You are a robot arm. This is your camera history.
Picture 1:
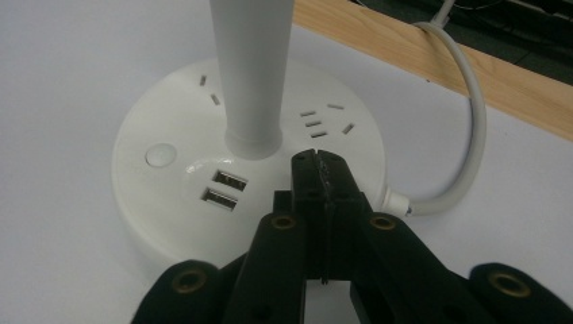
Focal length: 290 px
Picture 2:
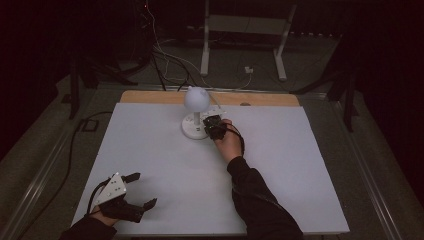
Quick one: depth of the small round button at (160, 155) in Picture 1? 11.8 centimetres
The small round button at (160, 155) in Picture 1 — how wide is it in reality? 1.2 centimetres
